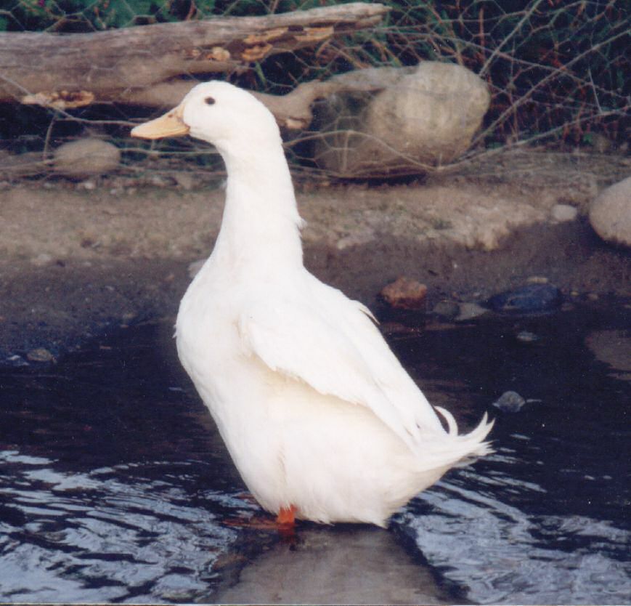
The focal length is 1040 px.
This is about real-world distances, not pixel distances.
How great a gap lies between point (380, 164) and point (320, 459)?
3.36m

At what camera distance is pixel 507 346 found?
5.00m

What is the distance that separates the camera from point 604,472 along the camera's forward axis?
364 cm

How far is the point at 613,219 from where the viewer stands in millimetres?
5961

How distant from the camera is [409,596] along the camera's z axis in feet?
9.78

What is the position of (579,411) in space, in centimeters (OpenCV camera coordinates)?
(105, 43, 418)

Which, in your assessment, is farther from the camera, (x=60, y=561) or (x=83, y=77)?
(x=83, y=77)

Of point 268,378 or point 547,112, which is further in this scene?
point 547,112

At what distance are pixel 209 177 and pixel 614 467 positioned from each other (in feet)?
11.2

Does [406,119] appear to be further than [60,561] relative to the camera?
Yes

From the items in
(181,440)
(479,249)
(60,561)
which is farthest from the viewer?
(479,249)

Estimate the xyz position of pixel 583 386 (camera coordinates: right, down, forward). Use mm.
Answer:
(1145, 359, 4465)

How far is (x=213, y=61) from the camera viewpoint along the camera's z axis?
18.3ft

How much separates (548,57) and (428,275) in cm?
209

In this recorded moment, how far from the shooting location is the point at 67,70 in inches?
216

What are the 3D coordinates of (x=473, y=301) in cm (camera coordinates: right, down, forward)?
(85, -1, 564)

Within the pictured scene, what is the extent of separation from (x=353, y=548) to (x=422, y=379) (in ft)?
4.67

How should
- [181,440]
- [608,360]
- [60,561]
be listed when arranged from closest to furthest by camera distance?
[60,561] < [181,440] < [608,360]

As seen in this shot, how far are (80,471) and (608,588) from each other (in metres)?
1.79

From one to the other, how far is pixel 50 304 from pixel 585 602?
3145 mm

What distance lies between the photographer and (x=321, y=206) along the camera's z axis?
243 inches

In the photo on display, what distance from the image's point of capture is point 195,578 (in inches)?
119

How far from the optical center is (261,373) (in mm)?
3189
